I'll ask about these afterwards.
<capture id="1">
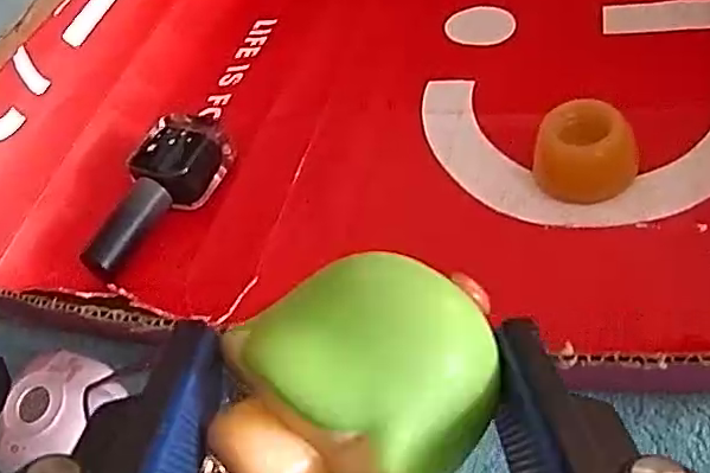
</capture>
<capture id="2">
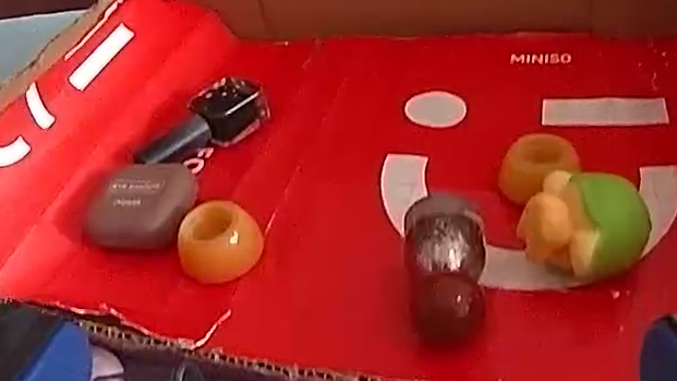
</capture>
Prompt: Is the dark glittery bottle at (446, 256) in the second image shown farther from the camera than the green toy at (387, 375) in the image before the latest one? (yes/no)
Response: Yes.

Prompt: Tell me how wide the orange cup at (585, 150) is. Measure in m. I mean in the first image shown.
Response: 0.034

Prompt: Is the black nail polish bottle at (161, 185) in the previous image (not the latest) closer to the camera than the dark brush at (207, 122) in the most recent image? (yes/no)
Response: Yes.

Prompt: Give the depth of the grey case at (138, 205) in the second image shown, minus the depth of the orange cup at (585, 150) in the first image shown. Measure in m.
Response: 0.068

